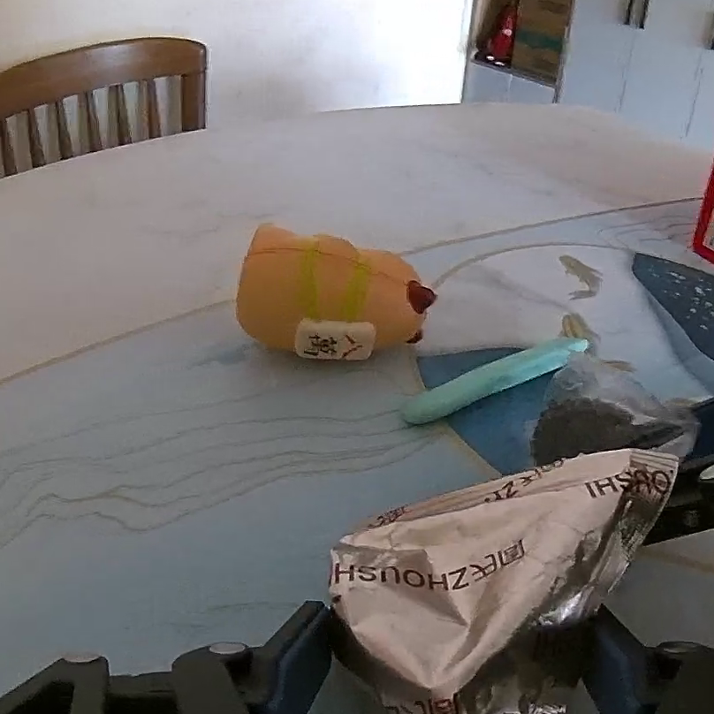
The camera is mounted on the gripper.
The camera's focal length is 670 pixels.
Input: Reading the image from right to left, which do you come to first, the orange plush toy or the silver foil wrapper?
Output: the silver foil wrapper
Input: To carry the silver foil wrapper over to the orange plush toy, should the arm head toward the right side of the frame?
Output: no
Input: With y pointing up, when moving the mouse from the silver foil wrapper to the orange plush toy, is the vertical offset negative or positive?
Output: positive
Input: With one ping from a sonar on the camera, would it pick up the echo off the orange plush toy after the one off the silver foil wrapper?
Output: yes
